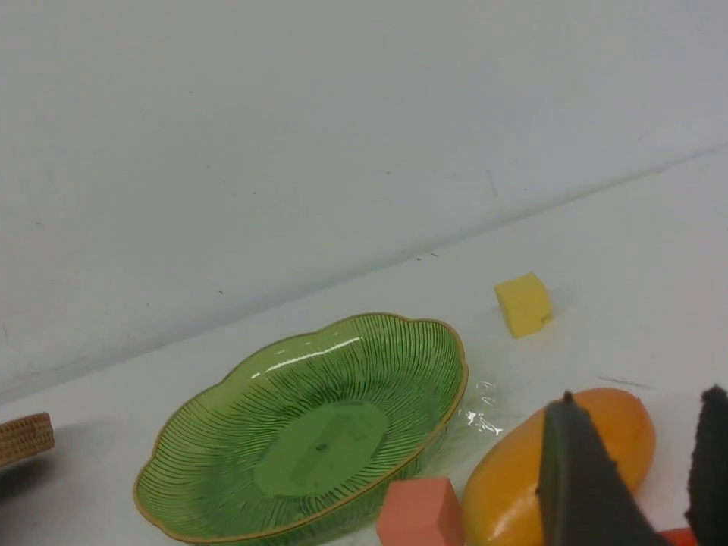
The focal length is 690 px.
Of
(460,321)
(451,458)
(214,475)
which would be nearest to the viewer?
(451,458)

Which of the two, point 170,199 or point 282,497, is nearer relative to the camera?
point 282,497

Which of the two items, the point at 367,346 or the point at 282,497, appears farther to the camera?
the point at 367,346

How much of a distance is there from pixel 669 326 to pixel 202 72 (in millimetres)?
497

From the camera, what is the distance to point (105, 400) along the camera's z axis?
747 millimetres

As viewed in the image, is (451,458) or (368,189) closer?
(451,458)

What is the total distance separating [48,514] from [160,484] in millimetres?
154

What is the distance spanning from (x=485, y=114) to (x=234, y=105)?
0.264m

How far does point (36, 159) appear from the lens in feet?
2.405

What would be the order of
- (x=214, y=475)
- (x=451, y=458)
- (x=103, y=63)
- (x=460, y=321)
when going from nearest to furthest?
(x=451, y=458) < (x=214, y=475) < (x=460, y=321) < (x=103, y=63)

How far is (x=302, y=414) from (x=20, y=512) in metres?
0.265

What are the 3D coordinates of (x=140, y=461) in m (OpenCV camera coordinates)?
(-0.192, 0.163, 0.595)

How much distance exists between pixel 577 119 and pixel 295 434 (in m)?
0.456

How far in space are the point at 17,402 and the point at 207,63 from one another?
47.7 centimetres

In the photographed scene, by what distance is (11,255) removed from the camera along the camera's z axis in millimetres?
782

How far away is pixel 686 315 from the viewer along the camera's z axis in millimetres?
486

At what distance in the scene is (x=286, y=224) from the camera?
0.782 meters

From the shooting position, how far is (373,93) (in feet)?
2.356

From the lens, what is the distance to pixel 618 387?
445mm

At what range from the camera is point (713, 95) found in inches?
28.97

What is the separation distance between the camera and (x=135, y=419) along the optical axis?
2.211 feet

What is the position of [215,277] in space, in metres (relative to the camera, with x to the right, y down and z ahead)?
(-0.174, 0.005, 0.810)

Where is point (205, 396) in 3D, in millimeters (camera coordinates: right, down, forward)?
(-131, 102, 568)
